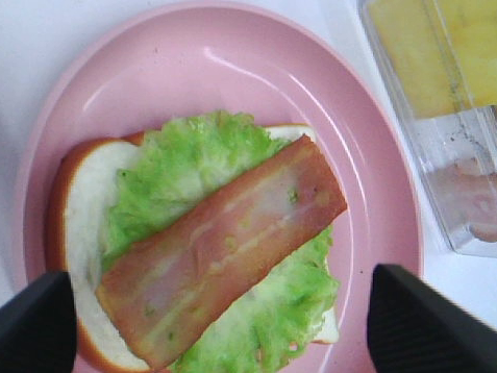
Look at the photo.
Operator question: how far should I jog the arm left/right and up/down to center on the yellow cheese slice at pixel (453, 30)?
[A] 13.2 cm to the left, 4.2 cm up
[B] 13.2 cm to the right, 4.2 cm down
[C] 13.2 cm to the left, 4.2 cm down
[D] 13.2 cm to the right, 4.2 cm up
D
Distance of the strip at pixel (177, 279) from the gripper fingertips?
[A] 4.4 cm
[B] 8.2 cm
B
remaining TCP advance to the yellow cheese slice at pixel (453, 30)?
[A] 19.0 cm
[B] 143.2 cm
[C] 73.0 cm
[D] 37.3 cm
A
